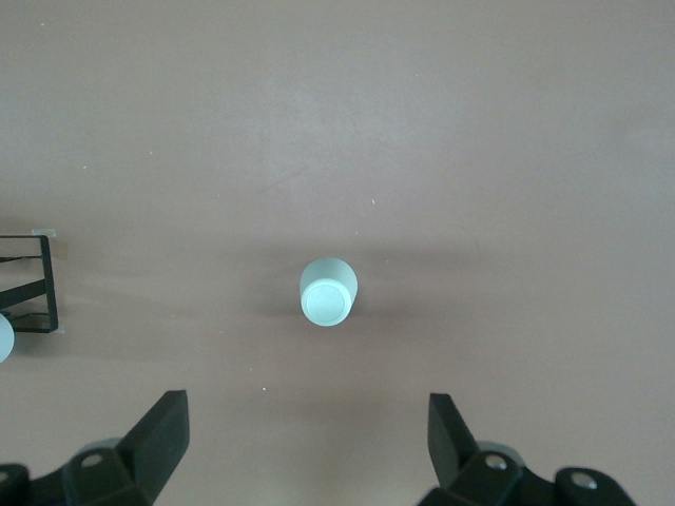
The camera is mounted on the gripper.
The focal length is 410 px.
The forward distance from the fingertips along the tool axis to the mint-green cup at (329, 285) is 0.292 metres.
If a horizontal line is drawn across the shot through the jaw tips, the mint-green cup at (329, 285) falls above it.
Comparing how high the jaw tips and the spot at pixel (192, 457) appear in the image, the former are higher.
